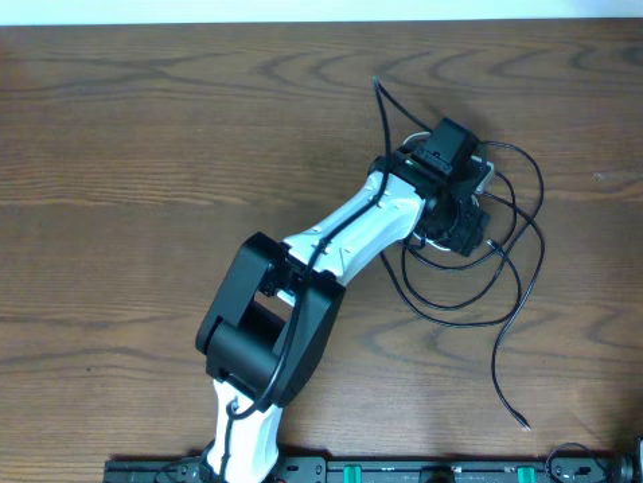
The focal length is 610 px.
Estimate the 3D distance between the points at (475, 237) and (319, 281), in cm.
37.1
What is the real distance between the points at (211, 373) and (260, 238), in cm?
12.9
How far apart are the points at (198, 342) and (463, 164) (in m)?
0.376
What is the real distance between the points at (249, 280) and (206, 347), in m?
0.074
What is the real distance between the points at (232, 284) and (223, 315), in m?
0.027
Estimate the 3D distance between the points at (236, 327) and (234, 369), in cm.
3.6
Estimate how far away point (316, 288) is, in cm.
48.1
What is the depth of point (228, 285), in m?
0.499
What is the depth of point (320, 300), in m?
0.476
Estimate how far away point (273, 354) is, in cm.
49.2
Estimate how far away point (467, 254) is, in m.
0.813
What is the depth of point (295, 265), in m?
0.503
